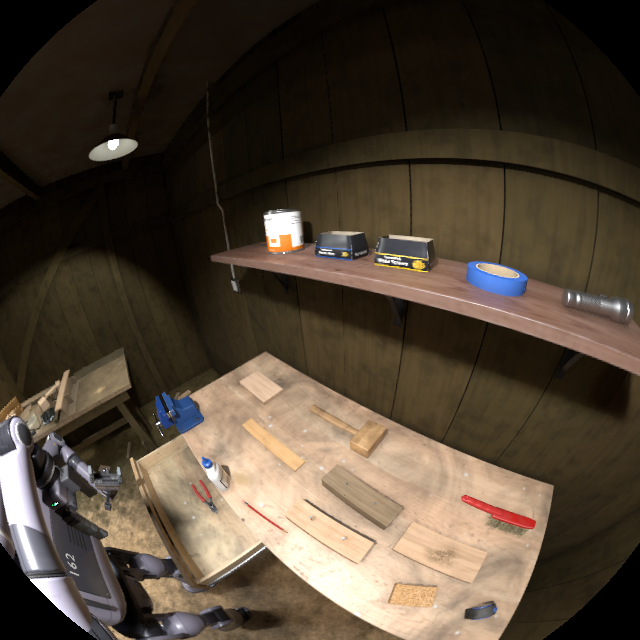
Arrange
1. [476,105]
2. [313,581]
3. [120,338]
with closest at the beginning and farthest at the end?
[476,105], [313,581], [120,338]

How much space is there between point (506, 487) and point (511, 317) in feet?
2.240

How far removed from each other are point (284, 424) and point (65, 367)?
7.548 ft

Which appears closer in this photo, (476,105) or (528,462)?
(476,105)

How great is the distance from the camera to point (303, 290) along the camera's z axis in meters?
0.873

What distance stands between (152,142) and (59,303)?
1.591 metres

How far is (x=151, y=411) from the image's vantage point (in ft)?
6.281

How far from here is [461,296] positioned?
0.282 m

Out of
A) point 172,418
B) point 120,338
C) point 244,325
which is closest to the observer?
point 172,418

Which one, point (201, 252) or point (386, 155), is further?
point (201, 252)

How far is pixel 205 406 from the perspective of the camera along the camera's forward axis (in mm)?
917

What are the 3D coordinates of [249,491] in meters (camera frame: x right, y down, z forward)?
(-0.221, 0.538, 0.577)

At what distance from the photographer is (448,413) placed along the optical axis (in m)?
0.623

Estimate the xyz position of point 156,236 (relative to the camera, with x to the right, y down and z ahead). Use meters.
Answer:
(-1.539, -0.786, 1.741)

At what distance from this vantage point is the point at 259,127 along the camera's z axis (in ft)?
2.196

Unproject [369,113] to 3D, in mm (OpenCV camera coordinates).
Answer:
(125, -523, 423)

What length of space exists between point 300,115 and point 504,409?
1.071 metres

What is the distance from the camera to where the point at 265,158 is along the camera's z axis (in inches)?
28.37

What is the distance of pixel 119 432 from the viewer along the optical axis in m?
1.594

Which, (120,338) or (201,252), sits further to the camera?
(120,338)

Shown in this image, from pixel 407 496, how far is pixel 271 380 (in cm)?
76.8

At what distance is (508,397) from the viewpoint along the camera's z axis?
46.3 cm

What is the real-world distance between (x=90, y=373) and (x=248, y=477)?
5.872 feet
